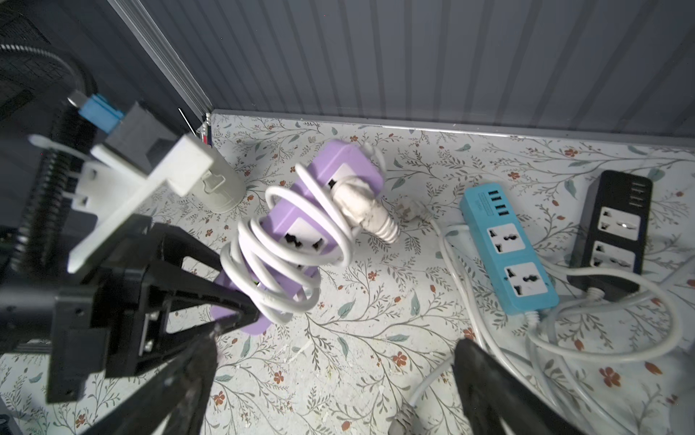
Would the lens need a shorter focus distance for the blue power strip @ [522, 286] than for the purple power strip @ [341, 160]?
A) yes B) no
B
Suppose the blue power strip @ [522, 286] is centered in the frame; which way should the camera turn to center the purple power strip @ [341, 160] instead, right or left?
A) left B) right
A
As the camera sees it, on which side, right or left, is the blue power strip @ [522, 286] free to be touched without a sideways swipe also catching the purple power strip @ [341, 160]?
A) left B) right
B
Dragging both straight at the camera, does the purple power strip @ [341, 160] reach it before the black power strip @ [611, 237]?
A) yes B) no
A
